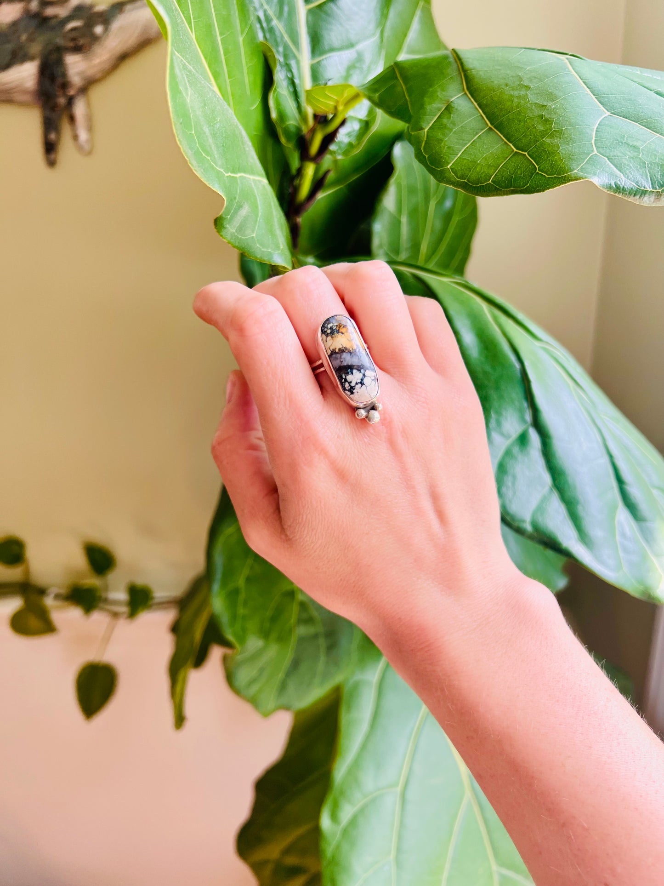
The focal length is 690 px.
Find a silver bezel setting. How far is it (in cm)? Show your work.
Location: (333, 374)
Edges: (319, 324), (367, 413)
Apparent span = sqrt((367 - 319)^2 + (413 - 324)^2) = 101 px
True span ≈ 3.0 cm
Depth = focal length * true span / apparent span = 690 * 3.0 / 101 = 20.5 cm
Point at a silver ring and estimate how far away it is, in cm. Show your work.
Location: (349, 366)
Edges: (327, 317), (374, 424)
Apparent span = sqrt((374 - 327)^2 + (424 - 317)^2) = 117 px
True span ≈ 3.3 cm
Depth = focal length * true span / apparent span = 690 * 3.3 / 117 = 19.5 cm
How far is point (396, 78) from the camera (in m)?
0.190
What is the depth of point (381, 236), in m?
0.277
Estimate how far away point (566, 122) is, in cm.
16.2
